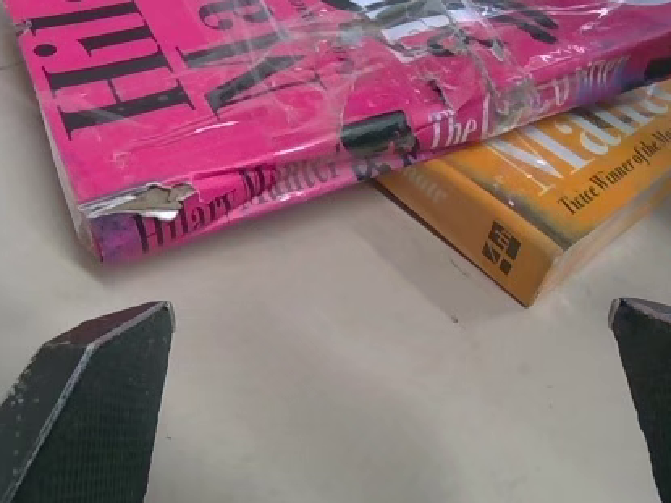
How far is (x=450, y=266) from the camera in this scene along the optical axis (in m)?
0.211

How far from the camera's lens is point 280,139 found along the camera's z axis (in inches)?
6.87

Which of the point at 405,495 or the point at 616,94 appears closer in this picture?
the point at 405,495

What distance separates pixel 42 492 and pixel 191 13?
0.179 m

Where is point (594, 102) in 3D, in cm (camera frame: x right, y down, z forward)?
(9.2, -5.3, 23.0)

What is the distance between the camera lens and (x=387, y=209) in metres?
0.224

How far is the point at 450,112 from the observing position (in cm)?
19.3

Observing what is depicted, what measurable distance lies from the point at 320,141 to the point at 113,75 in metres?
0.064

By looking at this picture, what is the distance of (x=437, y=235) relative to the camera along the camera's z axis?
0.220 metres

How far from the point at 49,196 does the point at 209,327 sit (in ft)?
0.231

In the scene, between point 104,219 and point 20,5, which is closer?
point 104,219

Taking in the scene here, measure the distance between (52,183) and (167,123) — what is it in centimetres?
5.4

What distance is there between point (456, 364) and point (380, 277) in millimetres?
37

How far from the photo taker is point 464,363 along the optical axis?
183mm

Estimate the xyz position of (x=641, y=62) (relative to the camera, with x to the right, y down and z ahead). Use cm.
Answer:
(10.7, -6.6, 22.6)

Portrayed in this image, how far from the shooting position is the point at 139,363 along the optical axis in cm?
8.8

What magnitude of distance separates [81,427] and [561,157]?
0.191 meters

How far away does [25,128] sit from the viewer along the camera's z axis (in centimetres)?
22.0

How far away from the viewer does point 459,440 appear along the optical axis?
0.165m

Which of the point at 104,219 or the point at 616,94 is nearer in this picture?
the point at 104,219

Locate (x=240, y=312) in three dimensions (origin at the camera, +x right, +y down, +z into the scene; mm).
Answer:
(-27, 18, 182)
